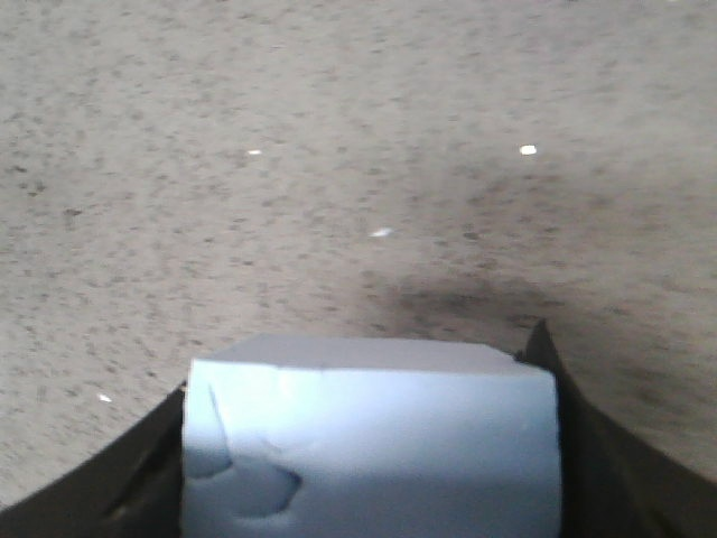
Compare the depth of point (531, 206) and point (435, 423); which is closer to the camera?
point (435, 423)
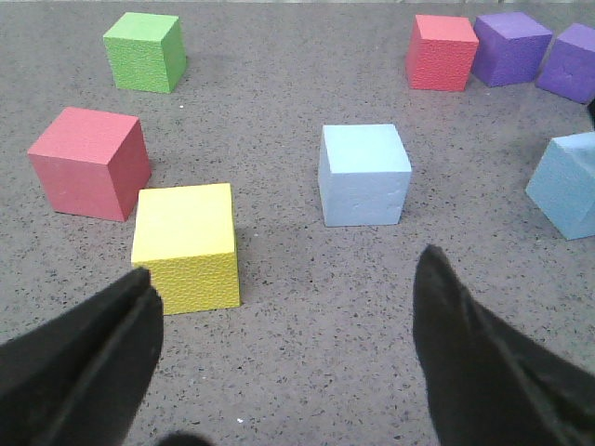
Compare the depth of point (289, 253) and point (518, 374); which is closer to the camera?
point (518, 374)
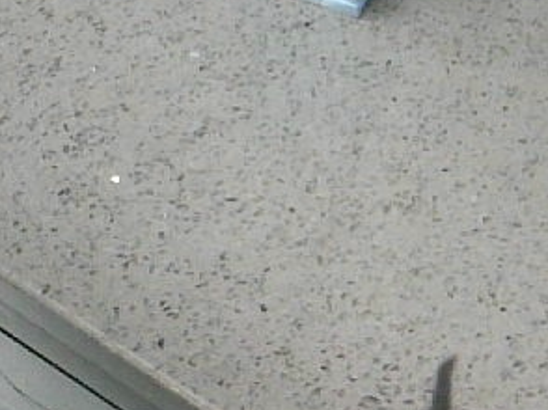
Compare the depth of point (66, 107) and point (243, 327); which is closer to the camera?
point (243, 327)
